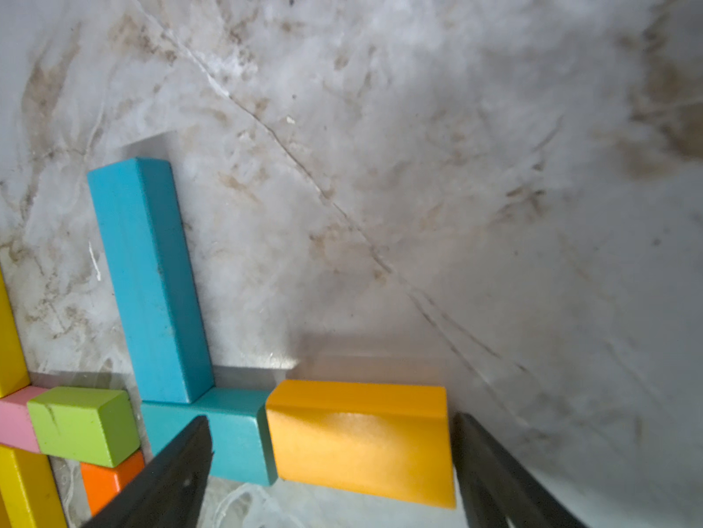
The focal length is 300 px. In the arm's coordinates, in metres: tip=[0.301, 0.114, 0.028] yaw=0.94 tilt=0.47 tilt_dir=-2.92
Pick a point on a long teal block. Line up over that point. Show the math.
Long teal block: pixel (132, 188)
Going straight down, the gripper lands at: (335, 431)
Error right in the image ≈ -0.077 m
Error up in the image ≈ 0.073 m
Image right, in the arm's axes = (cos(yaw), sin(yaw)) = (cos(0.94), sin(0.94)) = (0.590, 0.808)
Image up, in the arm's axes = (-sin(yaw), cos(yaw)) = (-0.808, 0.590)
Move = error right × image right + error up × image up = -0.077 × (0.590, 0.808) + 0.073 × (-0.808, 0.590) = (-0.104, -0.019) m
Goal = tip + move = (0.301, 0.114) + (-0.104, -0.019) = (0.197, 0.095) m
Distance to move = √((-0.104)² + (-0.019)²) = 0.106 m
Lined up before moving (within 0.02 m)? 0.106 ≥ 0.02, so no
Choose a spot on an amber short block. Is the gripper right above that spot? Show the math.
Amber short block: pixel (358, 437)
Going straight down, the gripper lands at: (335, 431)
Error right in the image ≈ 0.008 m
Error up in the image ≈ 0.001 m
Image right, in the arm's axes = (cos(yaw), sin(yaw)) = (cos(0.94), sin(0.94)) = (0.590, 0.808)
Image up, in the arm's axes = (-sin(yaw), cos(yaw)) = (-0.808, 0.590)
Move = error right × image right + error up × image up = 0.008 × (0.590, 0.808) + 0.001 × (-0.808, 0.590) = (0.004, 0.007) m
Goal = tip + move = (0.301, 0.114) + (0.004, 0.007) = (0.305, 0.121) m
Distance to move = √(0.004² + 0.007²) = 0.008 m
Lined up (within 0.02 m)? 0.008 < 0.02, so yes
